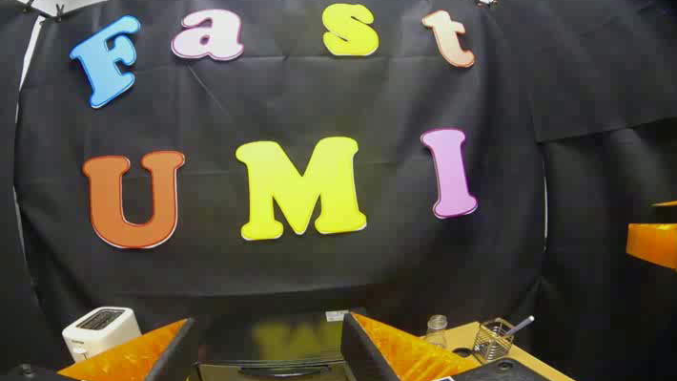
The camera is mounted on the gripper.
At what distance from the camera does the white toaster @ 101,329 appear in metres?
0.415
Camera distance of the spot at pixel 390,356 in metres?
0.104
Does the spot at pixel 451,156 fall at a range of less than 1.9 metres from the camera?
Yes.
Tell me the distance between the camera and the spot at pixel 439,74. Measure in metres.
0.888
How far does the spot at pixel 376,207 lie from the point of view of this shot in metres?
0.816
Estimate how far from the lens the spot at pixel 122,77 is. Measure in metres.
0.653
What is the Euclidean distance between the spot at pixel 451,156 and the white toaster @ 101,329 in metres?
1.024
